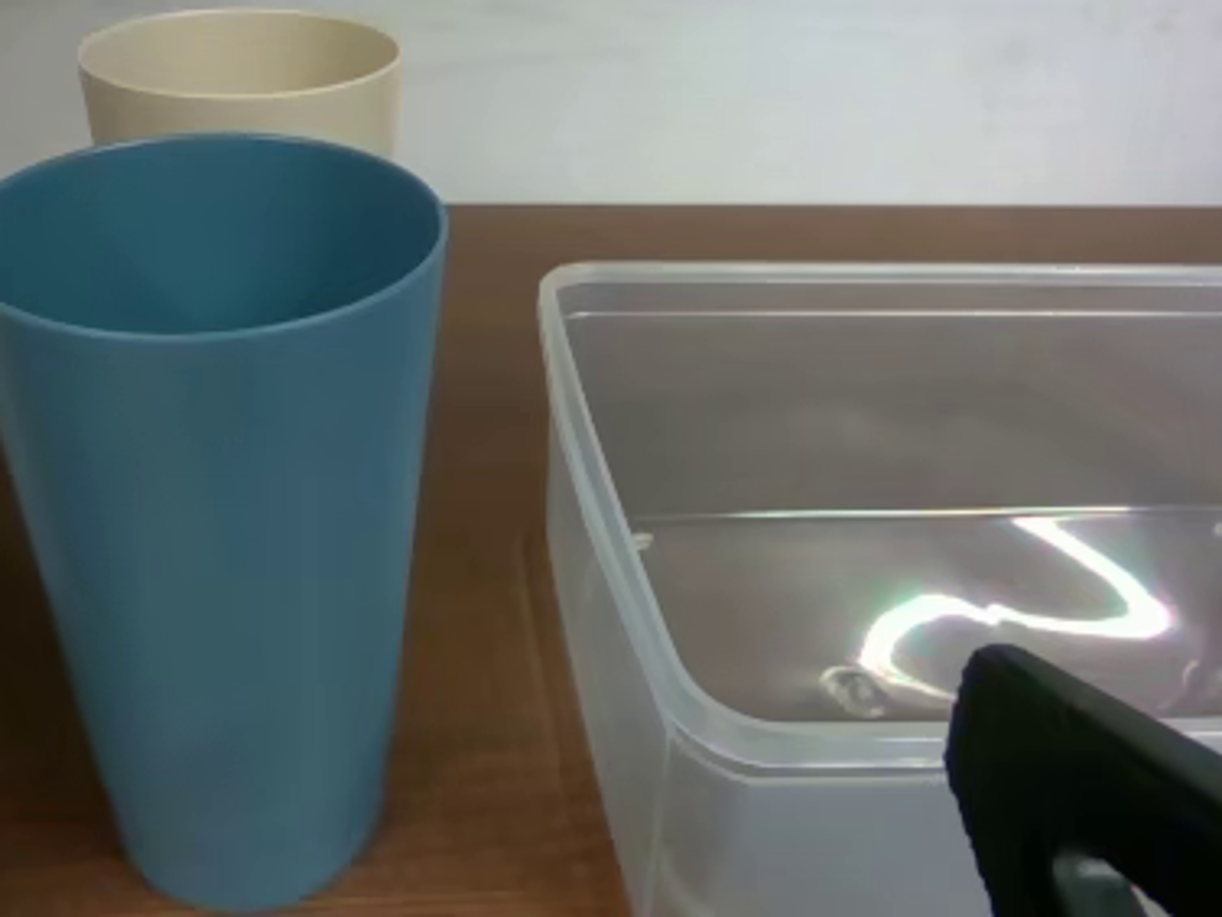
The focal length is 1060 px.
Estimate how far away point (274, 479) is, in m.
0.180
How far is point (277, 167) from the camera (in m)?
0.239
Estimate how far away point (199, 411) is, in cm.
16.9
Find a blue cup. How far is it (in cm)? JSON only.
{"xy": [199, 271], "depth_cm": 24.7}
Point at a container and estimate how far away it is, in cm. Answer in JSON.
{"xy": [1109, 466], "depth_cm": 38.8}
